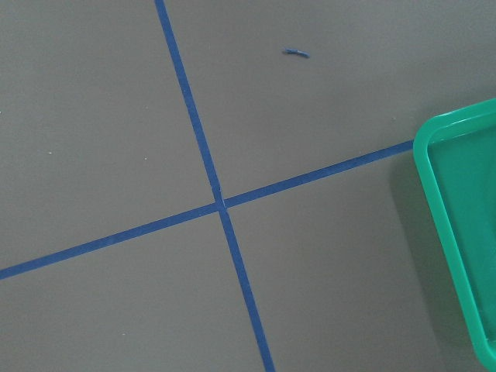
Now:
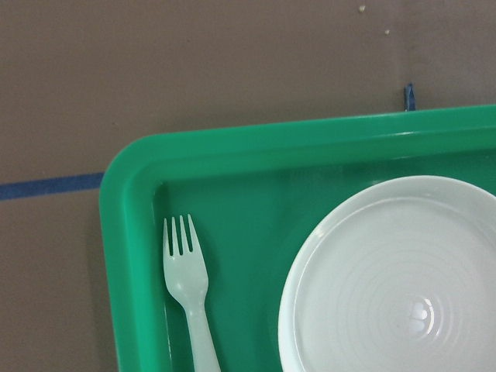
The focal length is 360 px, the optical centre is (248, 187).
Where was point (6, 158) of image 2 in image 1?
[337, 148]
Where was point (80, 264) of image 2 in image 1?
[390, 200]
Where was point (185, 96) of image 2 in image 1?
[428, 94]
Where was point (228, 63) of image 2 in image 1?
[448, 70]
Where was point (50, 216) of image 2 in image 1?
[368, 176]
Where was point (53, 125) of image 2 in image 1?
[359, 125]
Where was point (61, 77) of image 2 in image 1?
[357, 97]
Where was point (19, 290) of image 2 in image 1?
[360, 220]
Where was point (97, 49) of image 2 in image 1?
[373, 78]
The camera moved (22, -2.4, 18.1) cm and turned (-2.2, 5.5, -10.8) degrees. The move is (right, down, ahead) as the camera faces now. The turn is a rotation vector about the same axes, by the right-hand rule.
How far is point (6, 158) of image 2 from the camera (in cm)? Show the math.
In image 1: (337, 148)
Lens distortion: small
Corrected for the turn = (337, 148) rotated by (2.2, -5.5, 10.8) degrees = (308, 149)
Parallax in x = 308 − 6 = 302 px
Pixels from centre = 308 − 248 = 60 px
Depth = (focal length × move right − pixels from centre × move ahead) ÷ parallax = (360 × 22 − 60 × 18.1) ÷ 302 = (7920 − 1086) ÷ 302 = 6834 ÷ 302 = 22.6 cm
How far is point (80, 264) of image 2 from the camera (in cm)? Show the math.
In image 1: (390, 200)
Lens distortion: small
Corrected for the turn = (390, 200) rotated by (2.2, -5.5, 10.8) degrees = (348, 208)
Parallax in x = 348 − 80 = 268 px
Pixels from centre = 348 − 248 = 100 px
Depth = (focal length × move right − pixels from centre × move ahead) ÷ parallax = (360 × 22 − 100 × 18.1) ÷ 268 = (7920 − 1810) ÷ 268 = 6110 ÷ 268 = 22.8 cm
